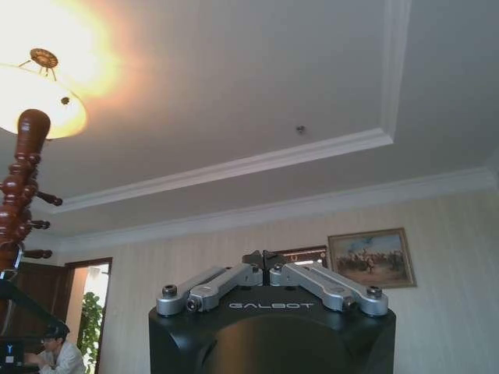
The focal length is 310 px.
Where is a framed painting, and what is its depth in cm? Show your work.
Pixel: (371, 257)
Opposite edges: (333, 265), (409, 256)
Size in the image = sqrt((409 - 333)^2 + (265 - 256)^2) = 77 px
True size ≈ 77.6 cm
Depth = focal length * true size / size in the image = 310 * 77.6 / 77 = 312.4 cm
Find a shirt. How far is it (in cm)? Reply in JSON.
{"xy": [70, 360], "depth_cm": 316.3}
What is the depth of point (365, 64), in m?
1.965
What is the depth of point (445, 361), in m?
2.749
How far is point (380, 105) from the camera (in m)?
2.366
